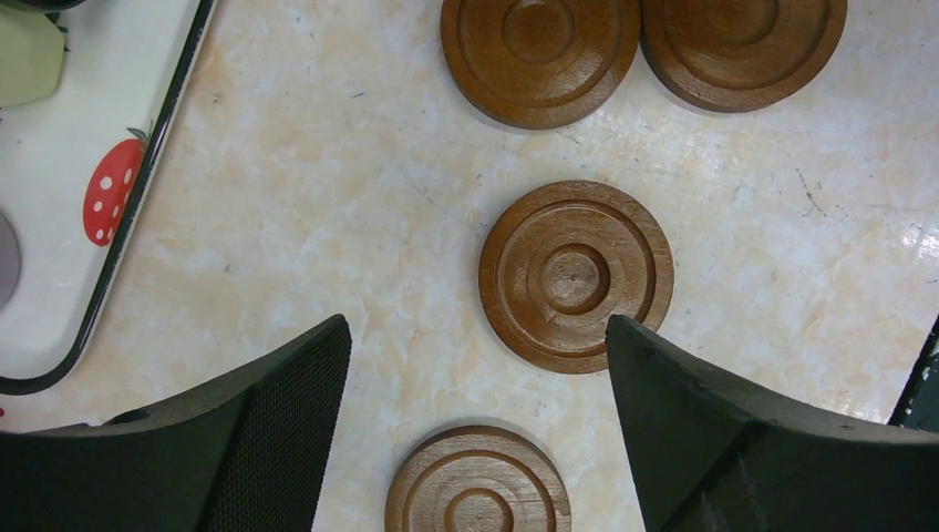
Tell me the gap between the fingertips and the brown coaster @ 539,54. In cm, please.

18.4

In this wrist-cam shot, is the white strawberry-print tray @ 83,137 right of the fingers?

No.

would 10 cm of forward travel leave the gripper short of the white strawberry-print tray @ 83,137

Yes.

